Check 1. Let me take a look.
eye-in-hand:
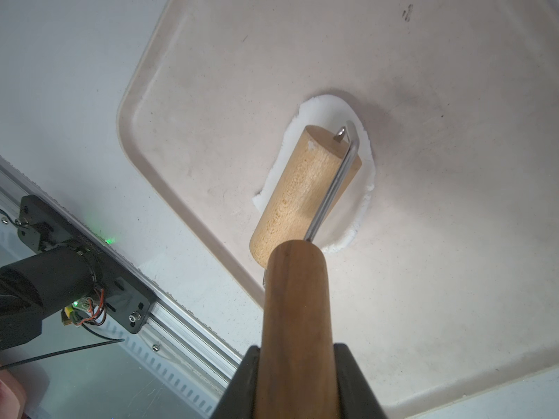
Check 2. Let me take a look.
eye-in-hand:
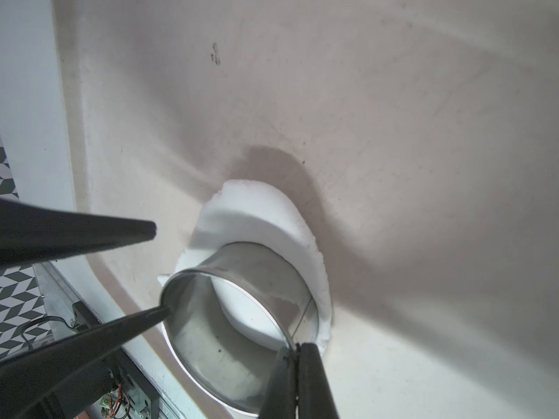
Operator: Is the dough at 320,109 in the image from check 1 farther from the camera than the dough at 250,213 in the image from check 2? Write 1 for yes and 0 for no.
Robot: 1
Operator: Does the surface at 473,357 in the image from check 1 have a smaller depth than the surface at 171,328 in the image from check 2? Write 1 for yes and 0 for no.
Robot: 0
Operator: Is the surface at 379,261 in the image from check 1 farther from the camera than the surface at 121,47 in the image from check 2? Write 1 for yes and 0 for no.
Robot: 1
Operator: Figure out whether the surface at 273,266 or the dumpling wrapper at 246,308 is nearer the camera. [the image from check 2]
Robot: The surface at 273,266
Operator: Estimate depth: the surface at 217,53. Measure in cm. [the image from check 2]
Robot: Around 10.7 centimeters
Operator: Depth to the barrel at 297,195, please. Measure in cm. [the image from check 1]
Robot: Around 14.5 centimeters
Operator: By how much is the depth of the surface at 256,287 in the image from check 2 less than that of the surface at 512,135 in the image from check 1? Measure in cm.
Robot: 6.4 centimeters
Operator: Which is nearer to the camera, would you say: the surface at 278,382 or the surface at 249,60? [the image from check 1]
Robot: The surface at 278,382
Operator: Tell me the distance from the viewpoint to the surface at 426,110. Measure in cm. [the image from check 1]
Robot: Around 16.9 centimeters
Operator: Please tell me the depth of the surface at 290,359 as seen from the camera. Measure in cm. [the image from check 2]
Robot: Around 8.0 centimeters
